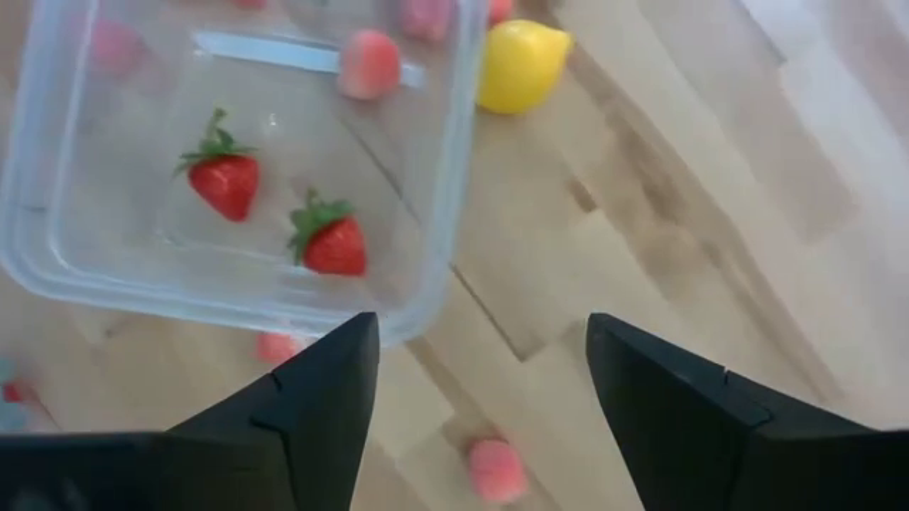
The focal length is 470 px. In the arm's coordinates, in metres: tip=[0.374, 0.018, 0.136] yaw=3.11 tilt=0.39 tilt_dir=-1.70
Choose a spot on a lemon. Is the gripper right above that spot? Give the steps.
Lemon: at (521, 64)
Going straight down, the gripper lands at: (463, 296)
Error right in the picture ≈ 0.026 m
Error up in the picture ≈ 0.114 m
Picture right, in the arm's axes = (cos(yaw), sin(yaw)) = (cos(3.11), sin(3.11)) = (-1.000, 0.032)
Picture up, in the arm's axes = (-sin(yaw), cos(yaw)) = (-0.032, -1.000)
Move = error right × picture right + error up × picture up = 0.026 × (-1.000, 0.032) + 0.114 × (-0.032, -1.000) = (-0.030, -0.113) m
Target = tip + move = (0.374, 0.018) + (-0.030, -0.113) = (0.344, -0.095) m
Distance to move = √((-0.030)² + (-0.113)²) = 0.117 m
Lined up (within 0.02 m)? 0.117 ≥ 0.02, so no
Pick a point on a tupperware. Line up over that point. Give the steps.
Tupperware: at (125, 185)
Going straight down, the gripper lands at: (463, 296)
Error right in the picture ≈ -0.176 m
Error up in the picture ≈ 0.057 m
Picture right, in the arm's axes = (cos(yaw), sin(yaw)) = (cos(3.11), sin(3.11)) = (-1.000, 0.032)
Picture up, in the arm's axes = (-sin(yaw), cos(yaw)) = (-0.032, -1.000)
Move = error right × picture right + error up × picture up = -0.176 × (-1.000, 0.032) + 0.057 × (-0.032, -1.000) = (0.174, -0.063) m
Target = tip + move = (0.374, 0.018) + (0.174, -0.063) = (0.548, -0.045) m
Distance to move = √(0.174² + (-0.063)²) = 0.185 m
Lined up before moving (within 0.02 m)? 0.185 ≥ 0.02, so no
